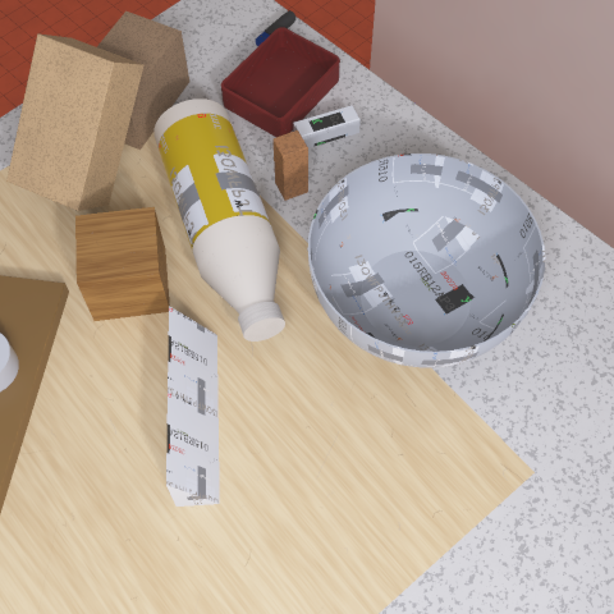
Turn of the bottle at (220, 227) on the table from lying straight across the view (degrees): 71
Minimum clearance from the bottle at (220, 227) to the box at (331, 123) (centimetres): 5.1
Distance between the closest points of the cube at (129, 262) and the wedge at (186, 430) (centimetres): 2.2
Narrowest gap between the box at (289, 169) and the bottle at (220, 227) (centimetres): 2.1
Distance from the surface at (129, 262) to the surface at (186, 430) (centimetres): 12.2
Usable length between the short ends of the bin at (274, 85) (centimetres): 8.1
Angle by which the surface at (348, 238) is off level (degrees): 50
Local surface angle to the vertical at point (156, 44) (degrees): 90
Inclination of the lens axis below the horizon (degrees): 61
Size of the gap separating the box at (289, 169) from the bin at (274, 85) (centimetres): 4.0
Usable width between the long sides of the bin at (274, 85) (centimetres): 6.0
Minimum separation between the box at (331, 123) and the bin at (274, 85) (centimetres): 0.5
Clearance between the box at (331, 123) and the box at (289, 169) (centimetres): 2.4
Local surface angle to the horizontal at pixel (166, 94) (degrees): 90
